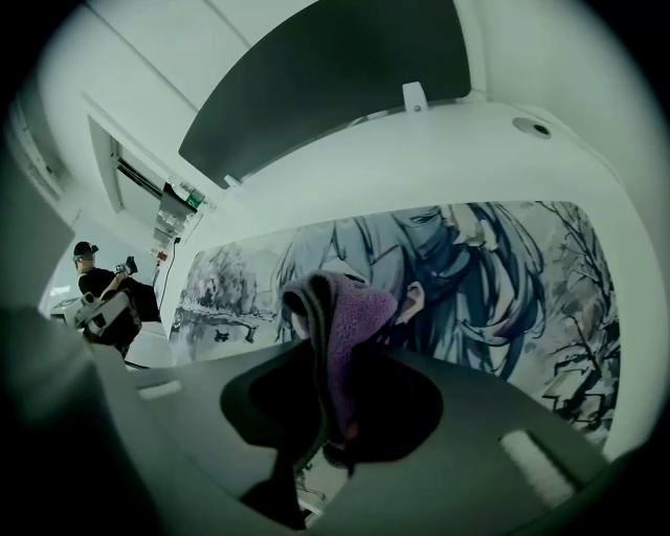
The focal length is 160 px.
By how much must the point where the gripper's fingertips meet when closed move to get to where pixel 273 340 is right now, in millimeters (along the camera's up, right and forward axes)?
(-28, -57, 40)

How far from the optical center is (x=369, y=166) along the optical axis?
7.73 inches

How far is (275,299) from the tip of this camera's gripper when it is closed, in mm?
87

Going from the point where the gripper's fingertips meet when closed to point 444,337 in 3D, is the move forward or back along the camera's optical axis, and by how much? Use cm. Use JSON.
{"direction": "back", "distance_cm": 1.9}

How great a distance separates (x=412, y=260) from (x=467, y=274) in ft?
0.140

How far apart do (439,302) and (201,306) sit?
1.271ft

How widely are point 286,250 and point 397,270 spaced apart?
0.448 ft

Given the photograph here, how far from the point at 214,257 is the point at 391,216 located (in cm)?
38.5

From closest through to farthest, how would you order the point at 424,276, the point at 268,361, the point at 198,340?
the point at 268,361
the point at 424,276
the point at 198,340

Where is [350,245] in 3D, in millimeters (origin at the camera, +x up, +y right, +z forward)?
(16, 14, 154)

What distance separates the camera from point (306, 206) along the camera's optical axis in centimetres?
21.9

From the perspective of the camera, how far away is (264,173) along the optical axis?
0.405 meters

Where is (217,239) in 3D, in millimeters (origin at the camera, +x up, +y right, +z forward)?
(61, -315, 362)

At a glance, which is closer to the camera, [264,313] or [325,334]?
[325,334]

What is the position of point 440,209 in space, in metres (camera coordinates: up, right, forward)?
(0.048, 0.095, 0.125)

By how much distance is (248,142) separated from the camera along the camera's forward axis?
0.340m

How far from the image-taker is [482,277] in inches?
3.50

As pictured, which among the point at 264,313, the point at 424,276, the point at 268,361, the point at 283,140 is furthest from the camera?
the point at 283,140

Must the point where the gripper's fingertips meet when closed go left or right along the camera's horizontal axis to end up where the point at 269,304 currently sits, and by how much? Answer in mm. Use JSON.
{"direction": "left", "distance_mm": 69}

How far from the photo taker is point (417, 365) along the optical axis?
2.38 inches

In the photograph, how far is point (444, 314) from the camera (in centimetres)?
9.3

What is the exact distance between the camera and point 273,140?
335mm

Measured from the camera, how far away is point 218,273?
0.273m

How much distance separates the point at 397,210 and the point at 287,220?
15.6cm

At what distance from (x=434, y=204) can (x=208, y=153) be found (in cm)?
62.2

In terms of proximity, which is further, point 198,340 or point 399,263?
point 198,340

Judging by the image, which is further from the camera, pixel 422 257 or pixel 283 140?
pixel 283 140
